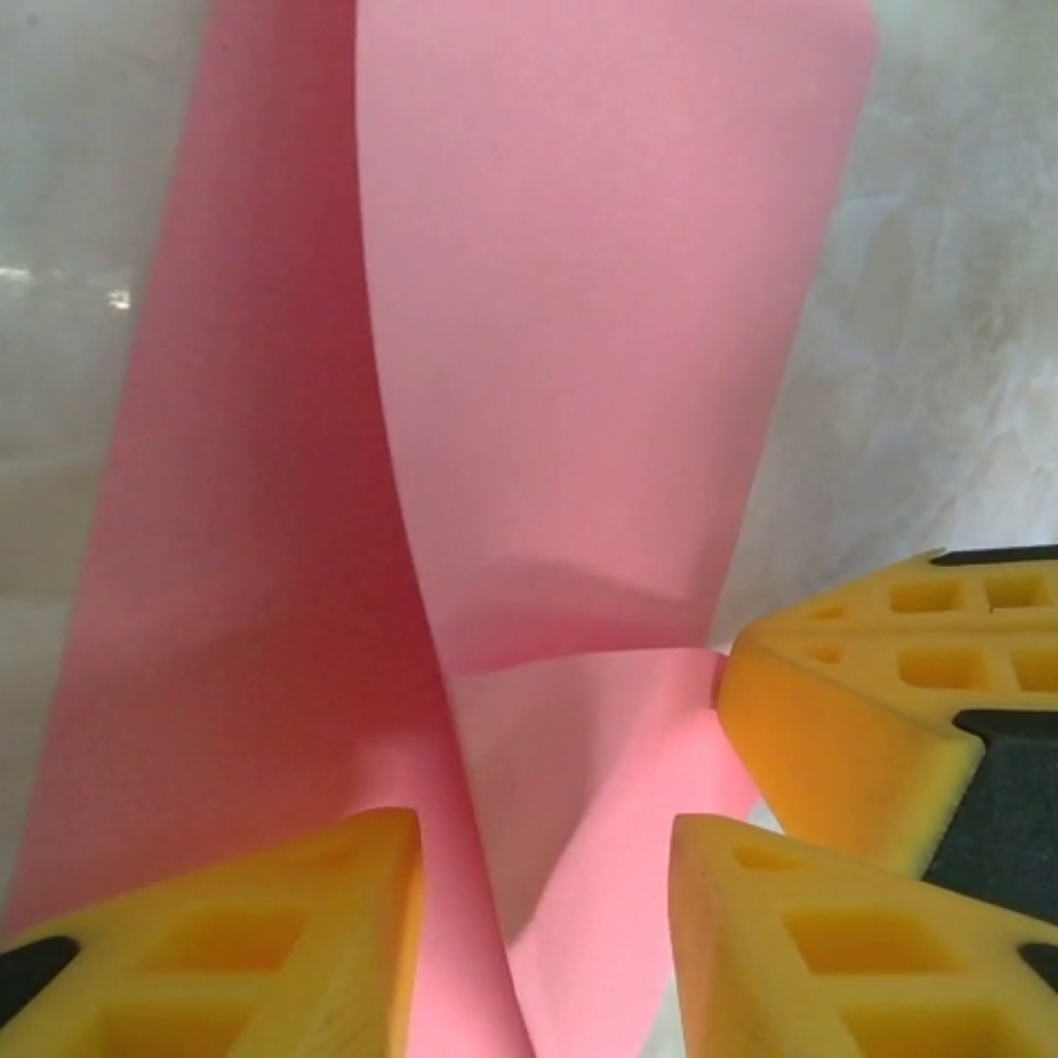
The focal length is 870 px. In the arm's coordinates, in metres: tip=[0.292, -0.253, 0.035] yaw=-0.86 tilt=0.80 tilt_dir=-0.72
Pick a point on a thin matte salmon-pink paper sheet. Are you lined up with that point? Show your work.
Thin matte salmon-pink paper sheet: at (591, 186)
Where the gripper would land if lowered vertically: (430, 773)
Offset right in the image ≈ 0.026 m
Offset up in the image ≈ 0.069 m
Image right, in the arm's axes = (cos(yaw), sin(yaw)) = (cos(-0.86), sin(-0.86)) = (0.652, -0.758)
Image up, in the arm's axes = (-sin(yaw), cos(yaw)) = (0.758, 0.652)
Move = offset right · image right + offset up · image up = 0.026 · (0.652, -0.758) + 0.069 · (0.758, 0.652) = (0.069, 0.025) m
Target = tip + move = (0.292, -0.253) + (0.069, 0.025) = (0.361, -0.228) m
Length of the move = √(0.069² + 0.025²) = 0.073 m
Lined up (within 0.02 m)? 0.073 ≥ 0.02, so no
